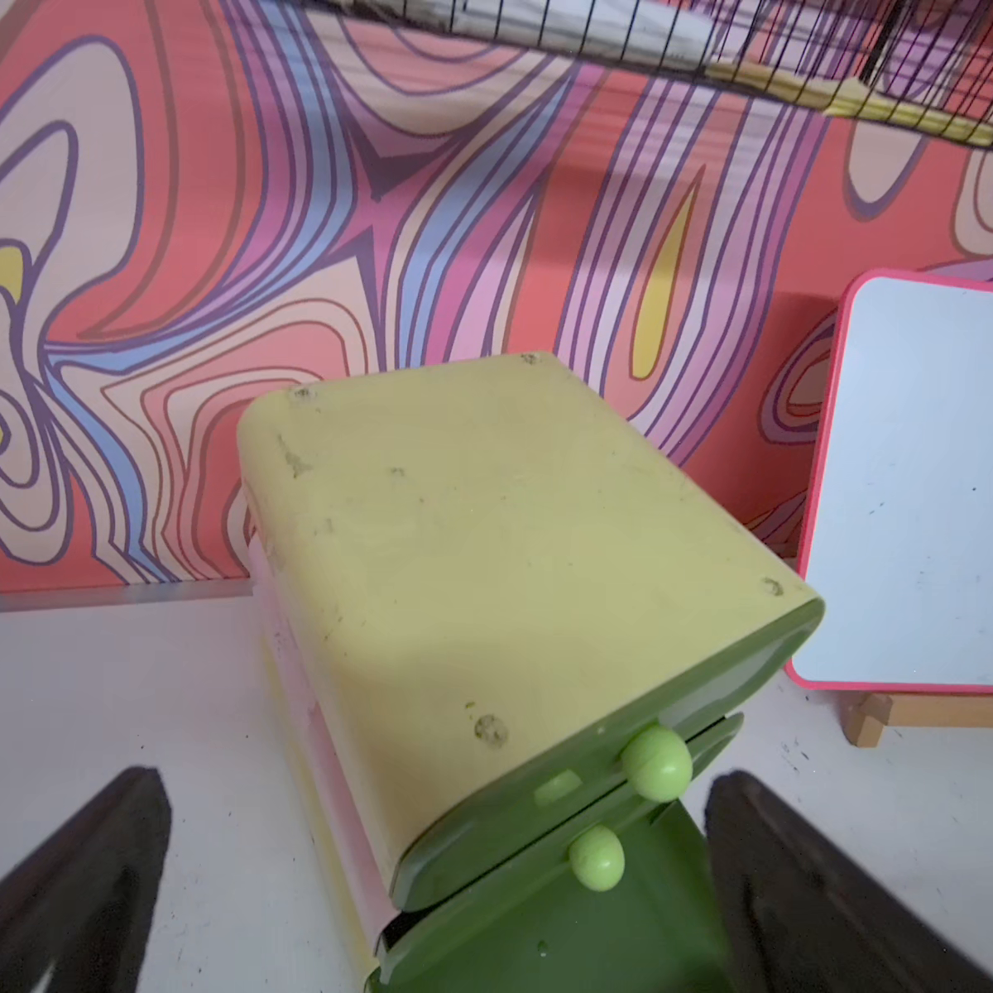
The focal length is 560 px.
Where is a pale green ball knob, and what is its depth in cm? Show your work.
Position in the image: (659, 767)
Endpoints: (635, 788), (683, 740)
Size in pixels = √((683 - 635)² + (788 - 740)²) = 68 px
Real size ≈ 2.3 cm
Depth = focal length × real size / size in pixels = 560 × 2.3 / 68 = 18.9 cm
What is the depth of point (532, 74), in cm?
32.6
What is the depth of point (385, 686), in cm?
16.9
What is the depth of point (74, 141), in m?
0.298
